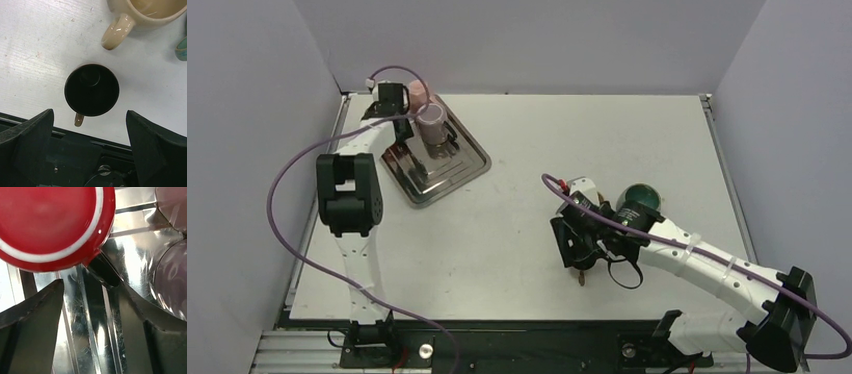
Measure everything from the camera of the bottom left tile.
(1) How far does the arm still need to advance before the fingertips are even with the tray at 87,310? Use centimetres.
Solution: ~0.6 cm
(2) How far should the end effector advance along its axis to be level with the red mug at 40,202? Use centimetres.
Solution: ~1.4 cm
(3) How far must I translate sideways so my jaws align with the tray at 87,310? Use centimetres.
Solution: 0.3 cm to the left
(4) Looking at the image, is the red mug at 40,202 situated on the gripper's left or right?
Solution: left
